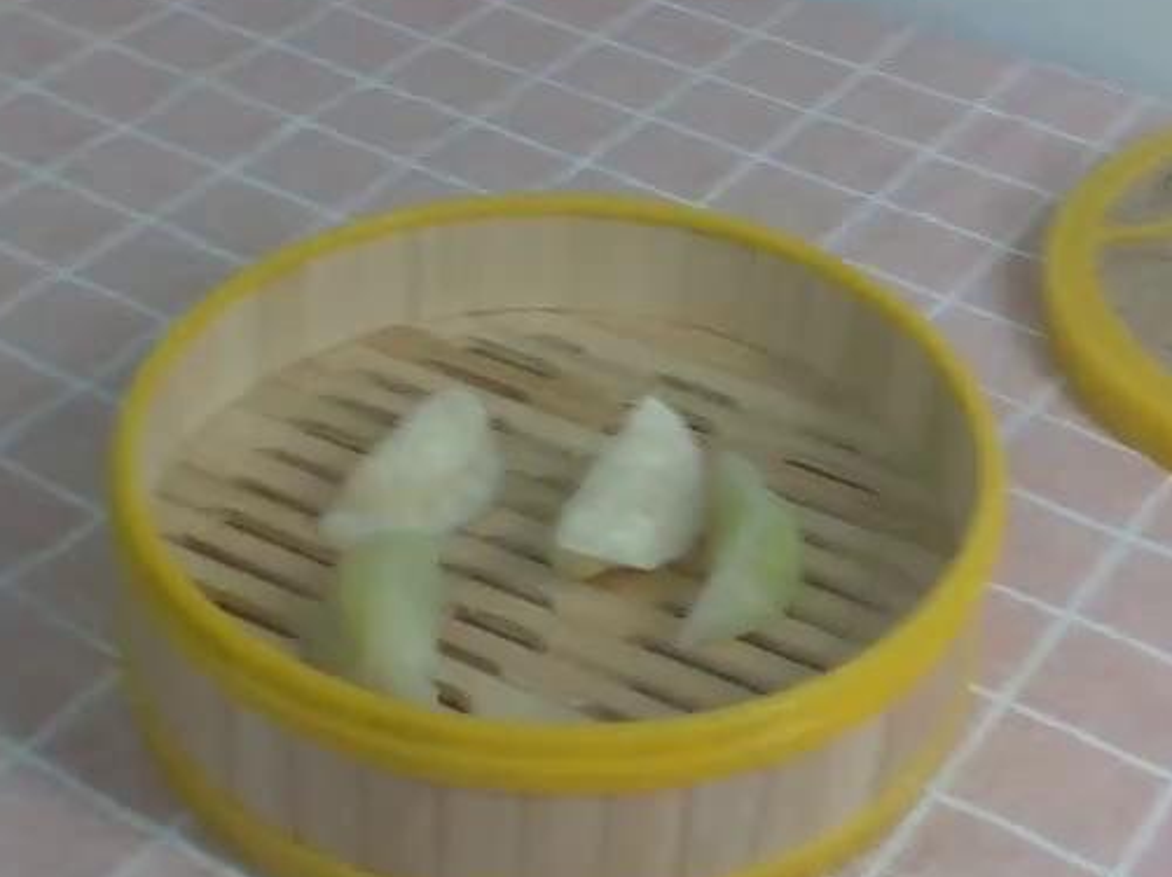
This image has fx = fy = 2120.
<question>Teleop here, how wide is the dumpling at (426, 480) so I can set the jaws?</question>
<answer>2.9 centimetres</answer>
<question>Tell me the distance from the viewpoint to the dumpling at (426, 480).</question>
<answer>52.4 centimetres</answer>
